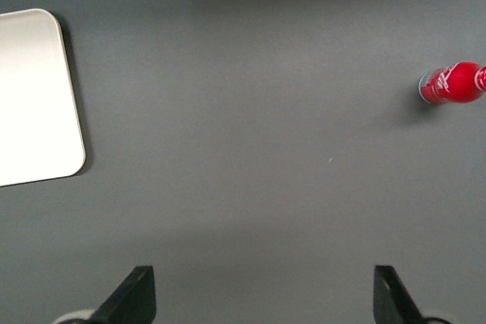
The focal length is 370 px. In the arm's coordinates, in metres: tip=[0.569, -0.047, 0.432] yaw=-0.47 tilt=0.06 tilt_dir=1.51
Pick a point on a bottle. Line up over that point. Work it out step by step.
Bottle: at (465, 81)
Spot straight below the gripper: (285, 157)
Error right in the picture ~ 0.214 m
Error up in the picture ~ 0.101 m
Picture right, in the arm's axes = (cos(yaw), sin(yaw)) = (cos(-0.47), sin(-0.47)) = (0.892, -0.453)
Picture up, in the arm's axes = (-sin(yaw), cos(yaw)) = (0.453, 0.892)
Move = error right * picture right + error up * picture up = 0.214 * (0.892, -0.453) + 0.101 * (0.453, 0.892) = (0.237, -0.007) m
Target = tip + move = (0.569, -0.047) + (0.237, -0.007) = (0.806, -0.054) m
Length of the move = sqrt(0.237**2 + (-0.007)**2) = 0.237 m
Lined up before the move (within 0.02 m)? 0.237 >= 0.02, so no
